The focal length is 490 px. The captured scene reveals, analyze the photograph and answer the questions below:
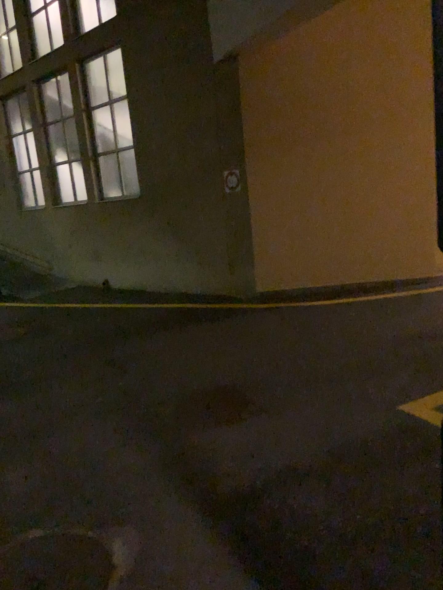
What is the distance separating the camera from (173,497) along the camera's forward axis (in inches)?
103

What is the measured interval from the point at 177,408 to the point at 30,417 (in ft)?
4.07

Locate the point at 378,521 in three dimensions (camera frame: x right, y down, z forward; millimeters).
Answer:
(728, 1072, 2256)

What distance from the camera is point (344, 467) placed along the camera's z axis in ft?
8.97

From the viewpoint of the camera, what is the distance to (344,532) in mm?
2203

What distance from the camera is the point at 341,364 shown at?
14.6ft

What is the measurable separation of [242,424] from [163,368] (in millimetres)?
1638

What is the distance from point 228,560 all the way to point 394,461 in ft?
3.80

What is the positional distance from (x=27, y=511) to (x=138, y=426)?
1.07m

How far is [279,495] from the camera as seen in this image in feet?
8.30

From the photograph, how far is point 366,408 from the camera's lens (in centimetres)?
348

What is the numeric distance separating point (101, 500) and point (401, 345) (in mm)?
3266

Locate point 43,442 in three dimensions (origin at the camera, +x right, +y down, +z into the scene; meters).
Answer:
(-1.25, 1.09, 3.47)

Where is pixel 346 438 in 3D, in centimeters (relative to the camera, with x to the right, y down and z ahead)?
(79, 94, 307)

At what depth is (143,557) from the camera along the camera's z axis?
2.15 m

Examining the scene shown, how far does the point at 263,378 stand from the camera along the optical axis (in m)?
4.35

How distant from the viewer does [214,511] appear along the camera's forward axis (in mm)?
2451
